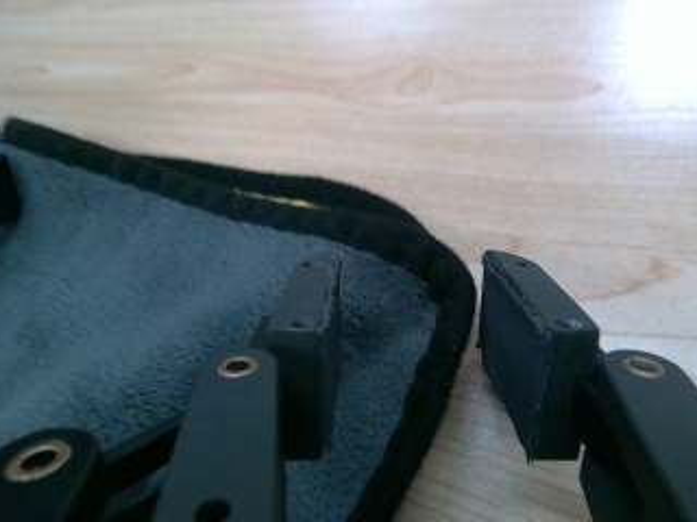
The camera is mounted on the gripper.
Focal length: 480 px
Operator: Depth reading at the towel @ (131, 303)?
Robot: Approx. 0.145 m.
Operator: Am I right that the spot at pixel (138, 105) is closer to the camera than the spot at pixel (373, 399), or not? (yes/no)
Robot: No.
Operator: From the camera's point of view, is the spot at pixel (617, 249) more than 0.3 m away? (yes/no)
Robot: No.
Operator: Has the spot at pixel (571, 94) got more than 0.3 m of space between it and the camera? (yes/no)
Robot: No.
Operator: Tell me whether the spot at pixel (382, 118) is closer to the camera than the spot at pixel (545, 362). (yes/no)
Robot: No.
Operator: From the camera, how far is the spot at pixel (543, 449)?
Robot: Approx. 0.072 m.
